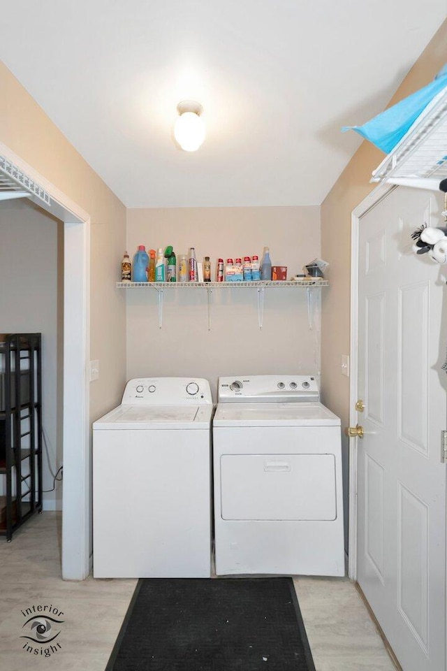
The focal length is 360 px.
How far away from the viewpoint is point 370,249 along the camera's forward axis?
6.00 ft

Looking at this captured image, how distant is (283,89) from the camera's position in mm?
1497

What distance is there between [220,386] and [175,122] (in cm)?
168

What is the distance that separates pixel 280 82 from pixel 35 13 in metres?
0.88

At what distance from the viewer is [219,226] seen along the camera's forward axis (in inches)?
109

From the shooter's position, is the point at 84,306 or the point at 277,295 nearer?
the point at 84,306

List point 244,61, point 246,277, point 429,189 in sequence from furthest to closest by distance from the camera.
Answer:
point 246,277
point 244,61
point 429,189

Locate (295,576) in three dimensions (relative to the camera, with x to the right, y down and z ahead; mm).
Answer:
(414, 1382, 2070)

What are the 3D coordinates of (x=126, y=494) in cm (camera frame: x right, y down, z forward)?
(-55, 90, 204)

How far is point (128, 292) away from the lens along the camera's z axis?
9.25ft

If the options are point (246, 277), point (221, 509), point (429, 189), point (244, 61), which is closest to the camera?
point (429, 189)

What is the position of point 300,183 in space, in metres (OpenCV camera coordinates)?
(0.51, -1.00, 2.38)

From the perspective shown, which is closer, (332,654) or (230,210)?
(332,654)

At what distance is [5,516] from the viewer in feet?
8.37

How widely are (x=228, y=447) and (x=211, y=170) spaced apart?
1650 millimetres

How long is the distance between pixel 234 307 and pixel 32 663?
2229 millimetres

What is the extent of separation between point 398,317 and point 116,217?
2001 millimetres

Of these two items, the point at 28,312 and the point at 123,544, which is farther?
the point at 28,312

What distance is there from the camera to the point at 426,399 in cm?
130

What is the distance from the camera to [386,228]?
1.63 m

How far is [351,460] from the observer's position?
203cm

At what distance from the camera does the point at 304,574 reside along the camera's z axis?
2029 mm

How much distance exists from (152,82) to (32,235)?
1.91 m
